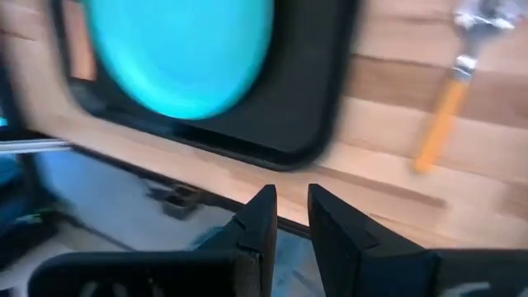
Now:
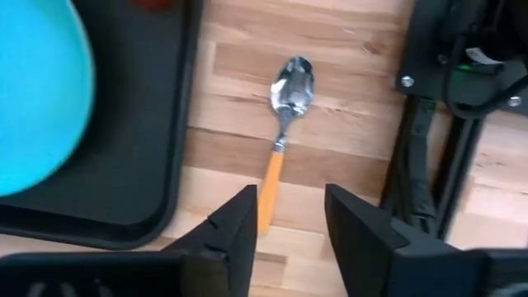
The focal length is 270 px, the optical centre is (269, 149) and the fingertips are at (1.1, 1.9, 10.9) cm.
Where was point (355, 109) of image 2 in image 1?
out of view
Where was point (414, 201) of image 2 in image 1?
out of view
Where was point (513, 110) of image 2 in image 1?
out of view
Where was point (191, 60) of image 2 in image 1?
out of view
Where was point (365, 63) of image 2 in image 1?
out of view
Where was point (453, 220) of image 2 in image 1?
out of view
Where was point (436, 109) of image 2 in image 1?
out of view
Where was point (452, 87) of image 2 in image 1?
out of view
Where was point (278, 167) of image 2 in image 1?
[456, 100]
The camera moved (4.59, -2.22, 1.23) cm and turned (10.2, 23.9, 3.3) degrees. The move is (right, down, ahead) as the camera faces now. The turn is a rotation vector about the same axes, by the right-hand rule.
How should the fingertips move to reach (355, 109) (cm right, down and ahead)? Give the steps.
In image 1: out of view, so can't triangulate
Depth ≈ 27.9 cm
Right of the camera = (x − centre x) × depth / focal length = (355 − 269) × 27.9 / 270 = 8.9 cm
Down from the camera = (y − centre y) × depth / focal length = (109 − 149) × 27.9 / 270 = -4.1 cm
Offset = (right, down, depth) − fingertips = (8.9, -4.1, 27.9) − (1.1, 1.9, 10.9) = (7.8, -6.0, 17.0) cm
Between the fingers? no
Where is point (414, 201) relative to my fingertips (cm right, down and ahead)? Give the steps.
In image 1: out of view, so can't triangulate
Depth ≈ 23.7 cm
Right of the camera ≈ 12.9 cm
Down from the camera ≈ 4.7 cm
Offset = (right, down, depth) − fingertips = (12.9, 4.7, 23.7) − (1.1, 1.9, 10.9) = (11.8, 2.8, 12.8) cm
Between the fingers? no
